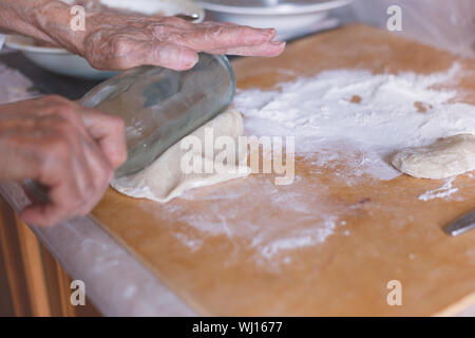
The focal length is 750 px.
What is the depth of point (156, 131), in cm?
63.2
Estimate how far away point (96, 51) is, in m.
0.664
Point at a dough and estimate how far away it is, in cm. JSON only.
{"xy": [172, 172], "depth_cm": 63.3}
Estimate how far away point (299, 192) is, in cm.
62.6
